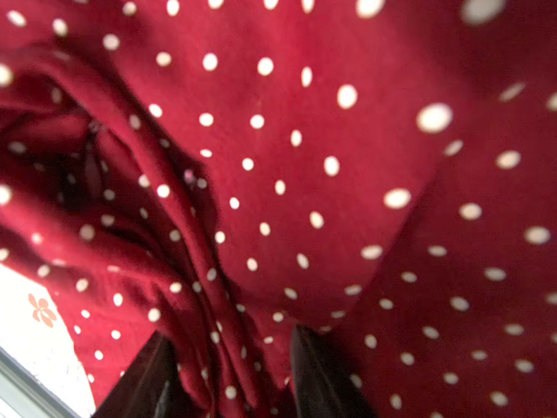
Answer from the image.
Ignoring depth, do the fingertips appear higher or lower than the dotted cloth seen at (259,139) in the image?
lower

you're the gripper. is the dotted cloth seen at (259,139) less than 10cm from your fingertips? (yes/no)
yes

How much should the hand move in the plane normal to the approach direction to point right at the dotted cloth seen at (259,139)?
right 0.4cm, up 6.5cm

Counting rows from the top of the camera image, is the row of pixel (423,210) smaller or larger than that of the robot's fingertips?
smaller

